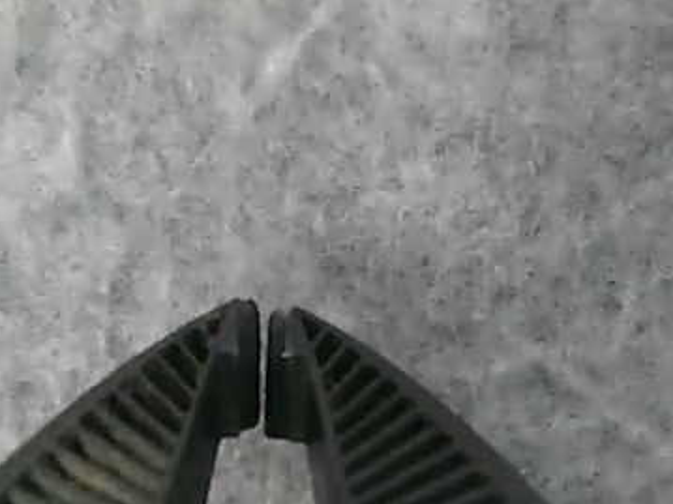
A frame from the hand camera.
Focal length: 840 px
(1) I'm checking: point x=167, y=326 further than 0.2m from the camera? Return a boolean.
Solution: false
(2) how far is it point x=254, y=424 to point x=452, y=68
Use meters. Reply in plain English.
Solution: Best guess: 0.067m.
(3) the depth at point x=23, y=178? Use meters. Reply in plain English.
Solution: I'd estimate 0.140m.
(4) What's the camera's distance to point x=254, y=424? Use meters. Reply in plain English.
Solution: Somewhere near 0.125m.
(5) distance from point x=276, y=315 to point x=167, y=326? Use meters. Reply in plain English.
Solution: Close to 0.018m.
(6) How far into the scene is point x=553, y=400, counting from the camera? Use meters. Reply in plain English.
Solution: It's about 0.140m away.
